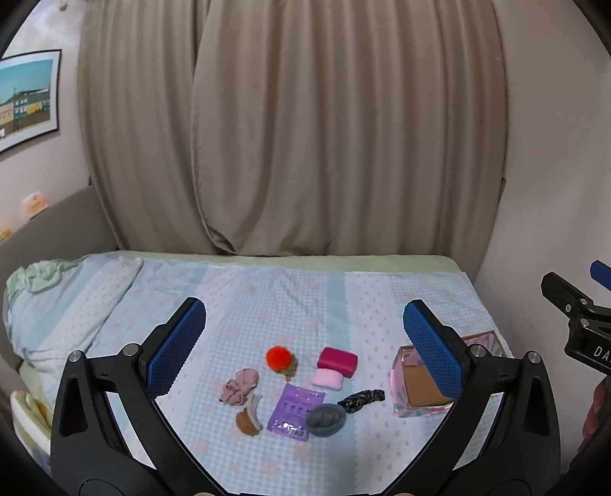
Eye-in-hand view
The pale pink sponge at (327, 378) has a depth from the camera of 56.4 centimeters.
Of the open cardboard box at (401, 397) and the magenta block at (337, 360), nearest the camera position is the open cardboard box.
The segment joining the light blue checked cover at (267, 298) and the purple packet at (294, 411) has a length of 47.0 centimeters.
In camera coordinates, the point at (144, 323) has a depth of 72.6 centimeters.
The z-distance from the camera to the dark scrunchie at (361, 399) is 49.7 centimeters.
